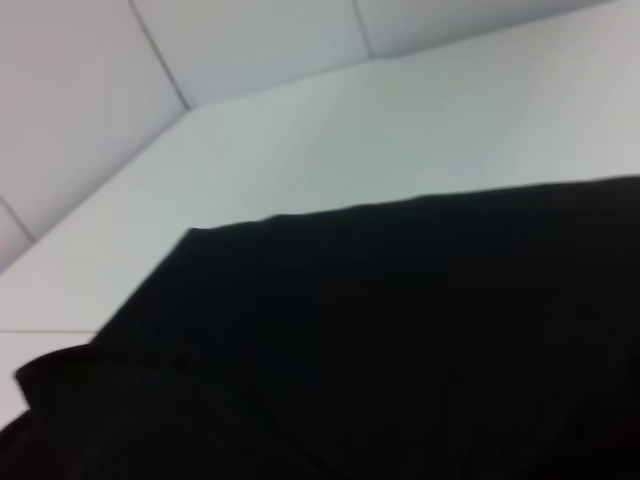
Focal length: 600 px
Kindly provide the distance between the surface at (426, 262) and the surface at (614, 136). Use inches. Just about 7.9 in.
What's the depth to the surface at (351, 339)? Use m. Around 0.427 m.
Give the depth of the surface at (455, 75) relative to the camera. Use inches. Roughly 30.5 in from the viewpoint.
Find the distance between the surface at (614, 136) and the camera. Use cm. Depth: 51.2 cm.
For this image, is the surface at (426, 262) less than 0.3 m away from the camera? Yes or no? no
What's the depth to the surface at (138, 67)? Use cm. Roughly 107.1 cm.
